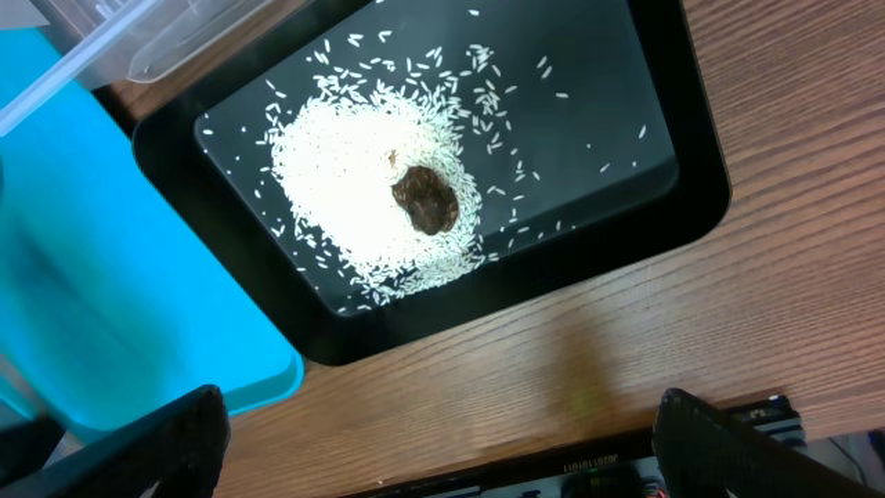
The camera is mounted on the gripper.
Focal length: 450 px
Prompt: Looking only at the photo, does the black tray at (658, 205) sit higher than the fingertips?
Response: yes

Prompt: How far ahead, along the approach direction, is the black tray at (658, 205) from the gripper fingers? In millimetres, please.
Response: 173 mm

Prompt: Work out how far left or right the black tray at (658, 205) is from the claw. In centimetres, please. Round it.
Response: right 13 cm

